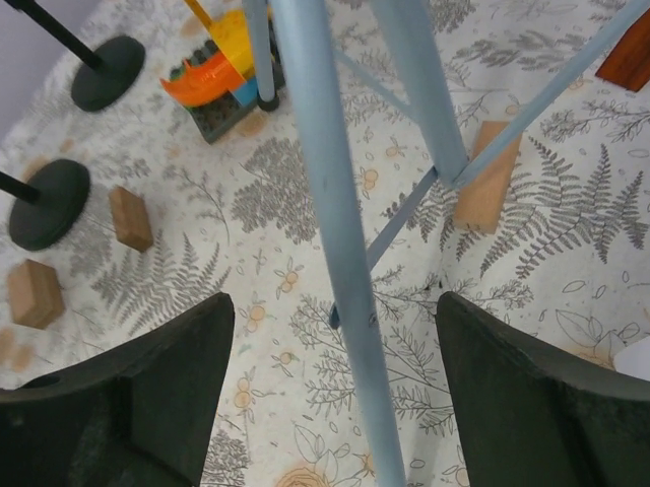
> Please identify which of pixel (263, 248) and pixel (82, 391) is nearest the camera.
pixel (82, 391)
> Which is further off, pixel (181, 148) or pixel (246, 458)?
pixel (181, 148)
> Not the pixel distance, the real one: how far is pixel (181, 148) from pixel (263, 248) (centimetres)?
16.4
> Pixel (276, 113) to pixel (82, 391), how far (centimetres)?
36.2
> Tell me the distance from the viewpoint to pixel (574, 289). (Unit: centimetres)
24.2
